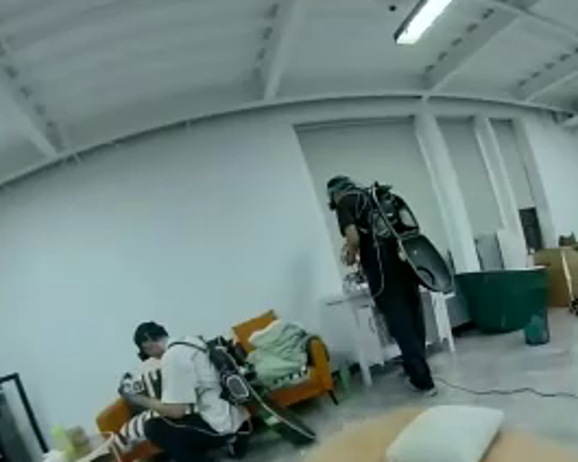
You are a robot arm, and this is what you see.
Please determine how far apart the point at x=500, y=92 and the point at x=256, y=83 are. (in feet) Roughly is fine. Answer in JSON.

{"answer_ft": 10}

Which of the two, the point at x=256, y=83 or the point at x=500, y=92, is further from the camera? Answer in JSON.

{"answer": "point at x=500, y=92"}

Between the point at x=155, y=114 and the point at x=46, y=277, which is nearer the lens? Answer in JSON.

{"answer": "point at x=46, y=277"}

